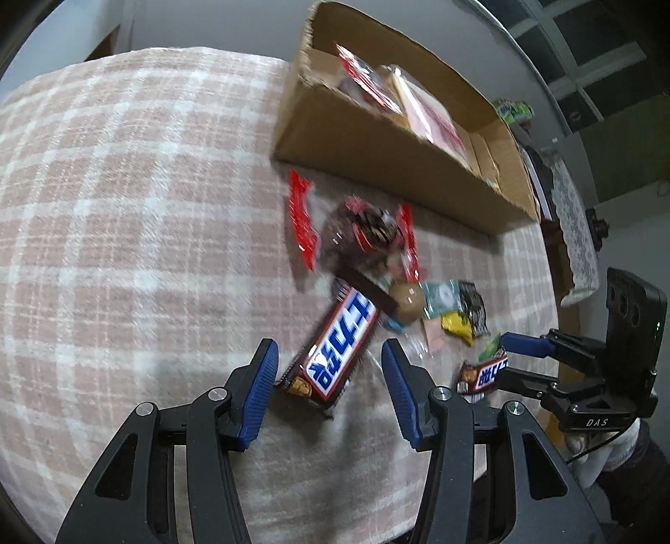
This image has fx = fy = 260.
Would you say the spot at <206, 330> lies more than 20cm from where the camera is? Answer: nope
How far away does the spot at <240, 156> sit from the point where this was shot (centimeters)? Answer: 13.5cm
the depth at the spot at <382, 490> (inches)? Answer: 5.2in
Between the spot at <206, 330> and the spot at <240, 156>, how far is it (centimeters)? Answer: 10.0cm
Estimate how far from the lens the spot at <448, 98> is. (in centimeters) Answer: 22.9cm
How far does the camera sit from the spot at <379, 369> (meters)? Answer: 0.149m
